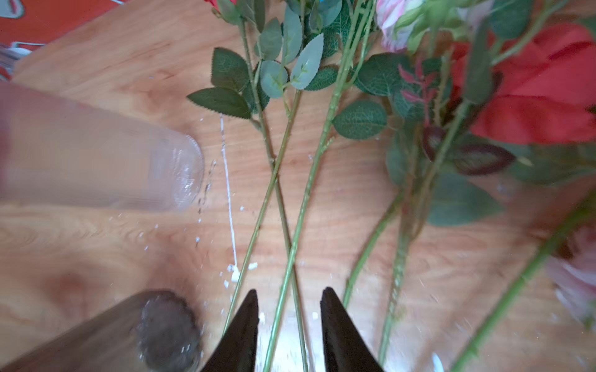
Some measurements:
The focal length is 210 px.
Query: From the camera's perspective, if the gripper moves sideways to knock the red rose at pixel (537, 109) aside, is the gripper side closest to the red rose at pixel (537, 109) its right or left?
Result: right
Query: In photo terms, if a rope tied to the red rose at pixel (537, 109) is pulled rightwards, does the red rose at pixel (537, 109) move toward the centre or away from the centre?
Result: away from the centre
